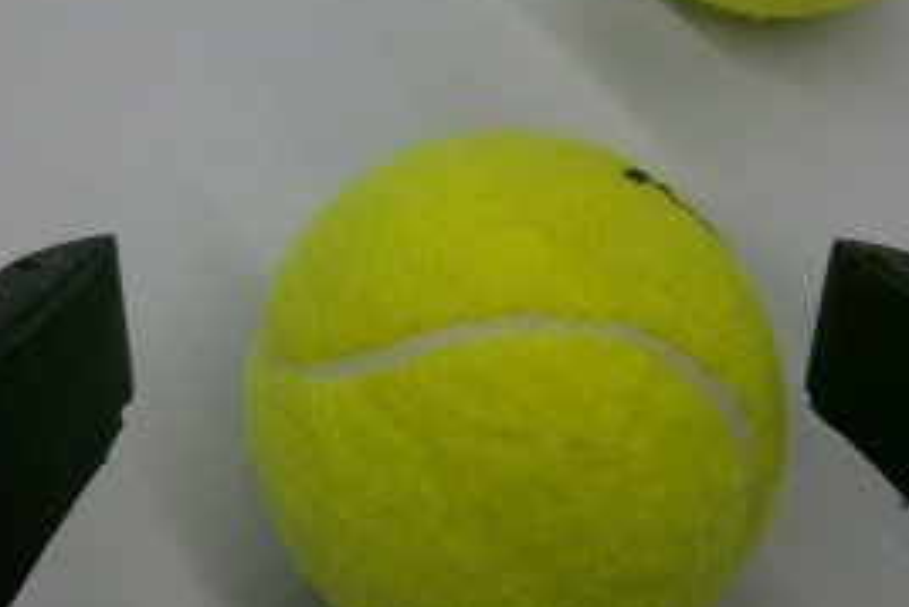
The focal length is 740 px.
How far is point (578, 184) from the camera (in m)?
0.07
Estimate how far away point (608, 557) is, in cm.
7.2
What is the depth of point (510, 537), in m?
0.07
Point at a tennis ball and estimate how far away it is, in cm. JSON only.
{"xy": [513, 384], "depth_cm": 7.0}
